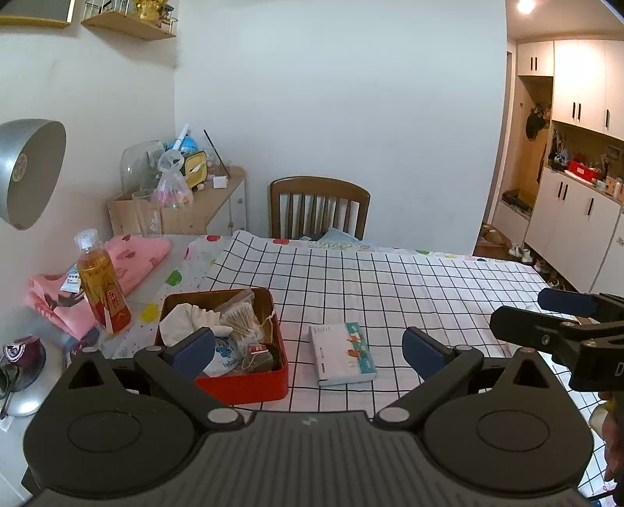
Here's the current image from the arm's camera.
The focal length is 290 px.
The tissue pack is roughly 8.6 cm across.
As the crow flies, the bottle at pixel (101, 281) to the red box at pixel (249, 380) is 30.1 cm.
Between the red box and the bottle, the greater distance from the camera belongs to the bottle.
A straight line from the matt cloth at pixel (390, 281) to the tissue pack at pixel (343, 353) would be 27.4 cm long.
